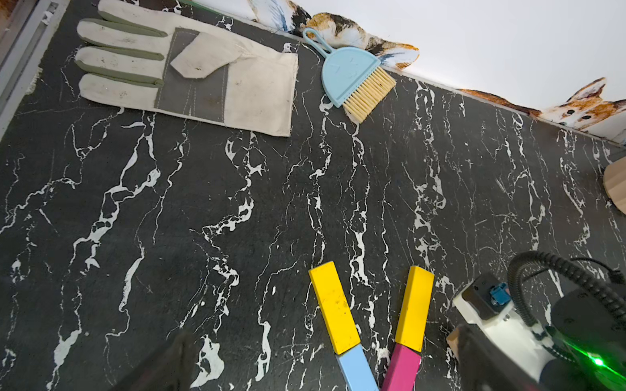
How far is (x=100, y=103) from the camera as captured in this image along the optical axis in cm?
31.6

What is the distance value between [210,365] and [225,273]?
3.24 inches

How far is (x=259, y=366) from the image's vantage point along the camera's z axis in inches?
11.25

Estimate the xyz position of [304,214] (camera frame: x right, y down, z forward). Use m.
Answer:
(-0.010, 0.022, 0.340)

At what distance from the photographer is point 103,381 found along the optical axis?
0.837 ft

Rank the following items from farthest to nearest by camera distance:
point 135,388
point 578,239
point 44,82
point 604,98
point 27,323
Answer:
1. point 604,98
2. point 578,239
3. point 44,82
4. point 27,323
5. point 135,388

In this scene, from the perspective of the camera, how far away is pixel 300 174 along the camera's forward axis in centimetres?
35.2

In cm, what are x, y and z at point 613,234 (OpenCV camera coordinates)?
(56.2, 6.8, 47.2)

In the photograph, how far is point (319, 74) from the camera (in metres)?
0.403

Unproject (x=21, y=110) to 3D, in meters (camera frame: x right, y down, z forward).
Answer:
(-0.302, -0.083, 0.296)

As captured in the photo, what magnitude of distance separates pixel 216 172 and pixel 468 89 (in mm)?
475

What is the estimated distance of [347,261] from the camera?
33.7 centimetres

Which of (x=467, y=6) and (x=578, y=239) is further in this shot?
(x=578, y=239)

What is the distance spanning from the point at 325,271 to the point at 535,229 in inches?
14.73

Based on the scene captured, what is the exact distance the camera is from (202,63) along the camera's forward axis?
350mm

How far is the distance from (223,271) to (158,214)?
9.0 cm

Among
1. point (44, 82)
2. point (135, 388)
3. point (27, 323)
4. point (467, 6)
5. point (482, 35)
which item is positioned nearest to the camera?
point (135, 388)

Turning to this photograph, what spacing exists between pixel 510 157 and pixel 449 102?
14.5cm

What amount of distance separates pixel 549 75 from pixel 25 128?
29.28 inches

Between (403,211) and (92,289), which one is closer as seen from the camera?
(92,289)

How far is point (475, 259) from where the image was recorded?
1.259 feet

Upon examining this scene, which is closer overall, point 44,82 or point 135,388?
point 135,388

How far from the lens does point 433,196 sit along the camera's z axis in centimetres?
39.5
